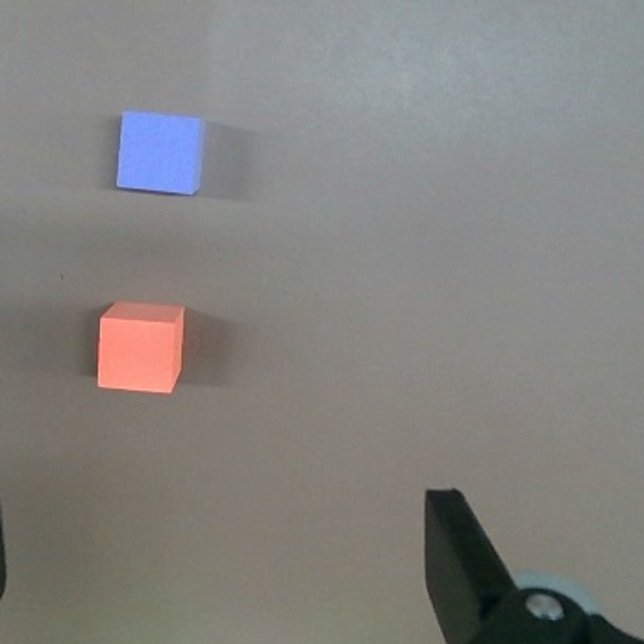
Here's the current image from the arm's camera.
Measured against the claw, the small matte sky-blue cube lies left.
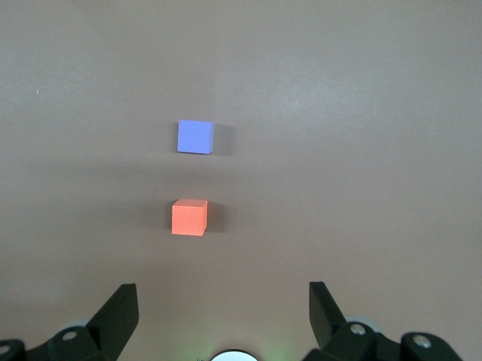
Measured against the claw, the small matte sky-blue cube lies left.
